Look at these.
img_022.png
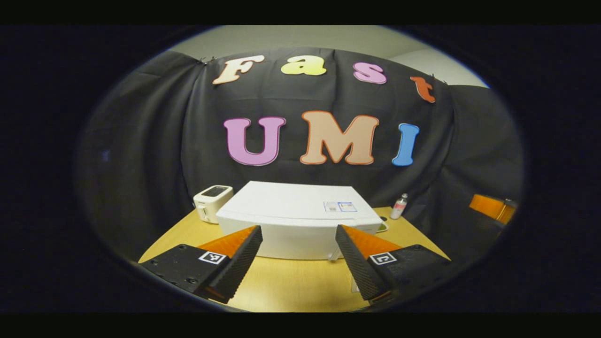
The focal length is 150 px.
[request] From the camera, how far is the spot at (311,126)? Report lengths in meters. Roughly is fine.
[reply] 0.62 metres.
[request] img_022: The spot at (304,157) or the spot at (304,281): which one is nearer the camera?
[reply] The spot at (304,281).
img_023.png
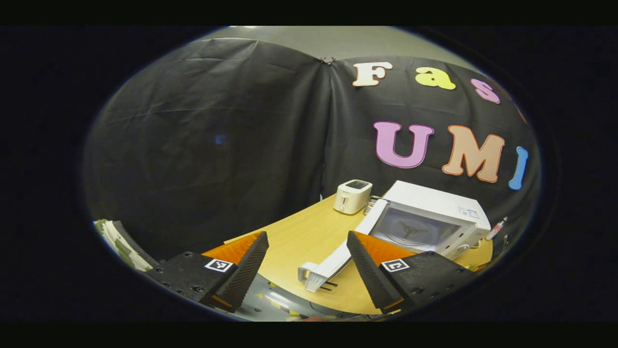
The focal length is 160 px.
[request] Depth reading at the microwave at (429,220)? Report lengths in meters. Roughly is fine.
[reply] 0.35 metres.
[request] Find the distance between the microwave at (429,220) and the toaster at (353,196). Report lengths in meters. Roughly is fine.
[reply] 0.38 metres.
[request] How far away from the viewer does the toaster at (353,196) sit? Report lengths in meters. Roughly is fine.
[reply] 0.68 metres.
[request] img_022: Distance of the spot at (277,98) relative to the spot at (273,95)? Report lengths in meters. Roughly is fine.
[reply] 0.03 metres.
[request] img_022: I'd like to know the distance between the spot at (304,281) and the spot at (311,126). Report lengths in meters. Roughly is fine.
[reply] 0.66 metres.
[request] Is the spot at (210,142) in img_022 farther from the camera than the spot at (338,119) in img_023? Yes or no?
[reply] No.
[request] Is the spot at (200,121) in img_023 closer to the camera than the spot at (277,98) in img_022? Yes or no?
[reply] Yes.
